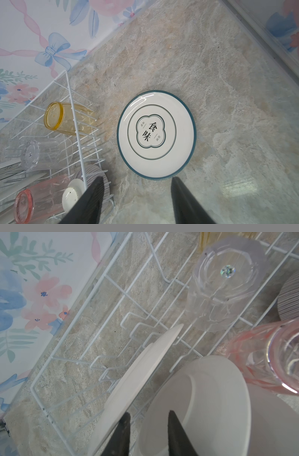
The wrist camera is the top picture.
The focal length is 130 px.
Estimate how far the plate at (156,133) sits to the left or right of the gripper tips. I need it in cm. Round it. 5 centimetres right
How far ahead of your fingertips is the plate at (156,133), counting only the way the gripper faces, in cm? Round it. around 17 centimetres
